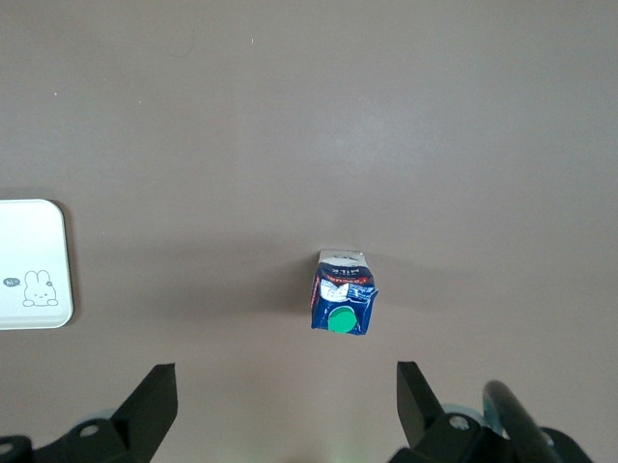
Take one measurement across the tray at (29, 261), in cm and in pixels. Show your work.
Real size ≈ 22.6 cm
Edge pixels: (37, 199), (37, 329)
Size in the image = 329 - 199 = 130 px
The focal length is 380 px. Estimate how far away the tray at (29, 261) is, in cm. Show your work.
Depth = focal length * real size / size in the image = 380 * 22.6 / 130 = 66.1 cm
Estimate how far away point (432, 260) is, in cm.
63.2
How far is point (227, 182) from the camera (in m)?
0.61
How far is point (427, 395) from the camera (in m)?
0.12
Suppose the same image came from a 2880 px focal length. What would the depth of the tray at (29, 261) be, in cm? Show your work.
Depth = focal length * real size / size in the image = 2880 * 22.6 / 130 = 500.7 cm
